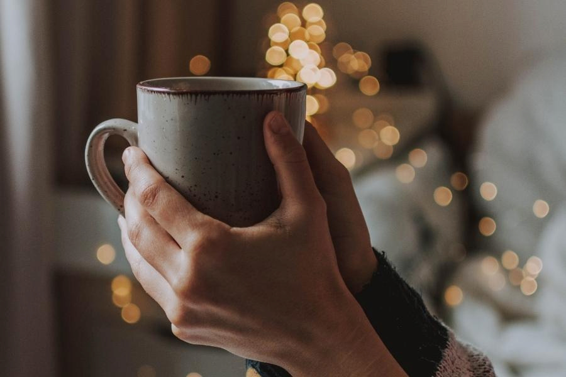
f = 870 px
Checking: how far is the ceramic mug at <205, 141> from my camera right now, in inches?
17.0 in.
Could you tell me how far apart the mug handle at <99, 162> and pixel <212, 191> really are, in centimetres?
7.8 cm
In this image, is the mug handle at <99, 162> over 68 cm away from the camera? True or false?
false
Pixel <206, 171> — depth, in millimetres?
Pixel <206, 171> sits about 438 mm away.
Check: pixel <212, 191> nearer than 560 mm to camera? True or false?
true
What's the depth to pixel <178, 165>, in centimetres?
44.2 cm from the camera.
